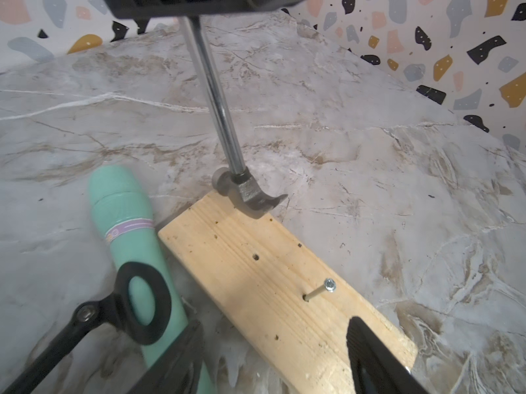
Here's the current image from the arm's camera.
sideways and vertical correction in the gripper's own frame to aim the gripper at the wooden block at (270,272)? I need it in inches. 0.1 in left; 1.3 in down
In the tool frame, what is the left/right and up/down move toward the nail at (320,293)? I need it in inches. 1.3 in right; 1.4 in down
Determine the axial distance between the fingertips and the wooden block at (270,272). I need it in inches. 2.7 in
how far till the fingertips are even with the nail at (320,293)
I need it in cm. 5.1 cm
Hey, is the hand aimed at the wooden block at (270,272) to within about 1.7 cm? Nope
